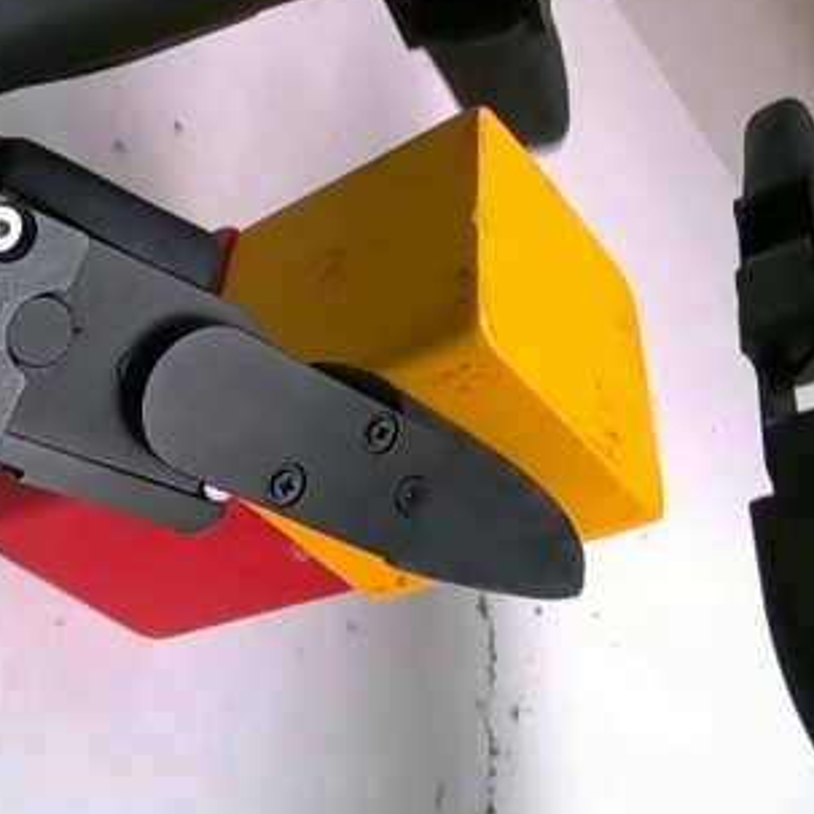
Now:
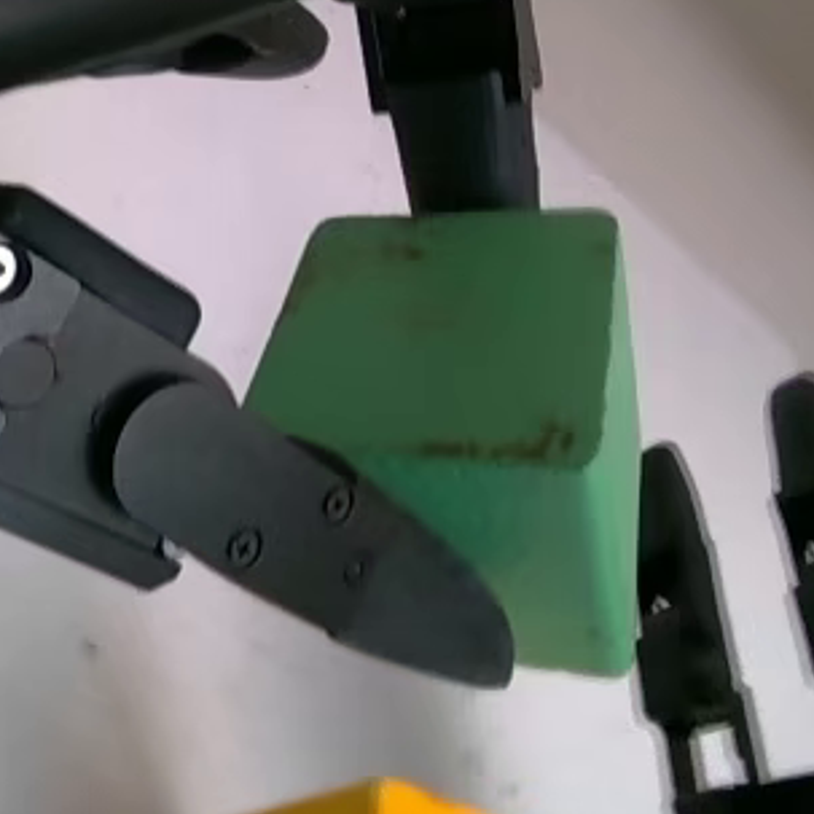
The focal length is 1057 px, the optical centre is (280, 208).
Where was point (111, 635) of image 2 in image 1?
[159, 123]
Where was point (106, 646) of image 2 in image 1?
[152, 129]
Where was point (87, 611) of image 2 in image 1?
[138, 88]
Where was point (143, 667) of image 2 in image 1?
[188, 170]
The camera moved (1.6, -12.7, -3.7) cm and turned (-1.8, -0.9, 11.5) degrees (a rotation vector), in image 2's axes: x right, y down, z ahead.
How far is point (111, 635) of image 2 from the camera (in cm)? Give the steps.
In image 1: (159, 123)
Lens distortion: small
Corrected for the turn = (159, 123) rotated by (1.8, 0.9, -11.5) degrees = (158, 114)
Disparity in y = 114 − 635 = -521 px
Pixels from centre = 114 − 208 = -94 px
Depth = (focal length × move down − pixels from centre × move ahead) / disparity = (1057 × (-12.7) − (-94) × (-3.7)) / (-521) = (-13423.9 − 347.8) / (-521) = -13771.7 / (-521) = 26.4 cm
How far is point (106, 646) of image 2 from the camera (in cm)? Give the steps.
In image 1: (152, 129)
Lens distortion: small
Corrected for the turn = (152, 129) rotated by (1.8, 0.9, -11.5) degrees = (152, 121)
Disparity in y = 121 − 646 = -525 px
Pixels from centre = 121 − 208 = -87 px
Depth = (focal length × move down − pixels from centre × move ahead) / disparity = (1057 × (-12.7) − (-87) × (-3.7)) / (-525) = (-13423.9 − 321.9) / (-525) = -13745.8 / (-525) = 26.2 cm
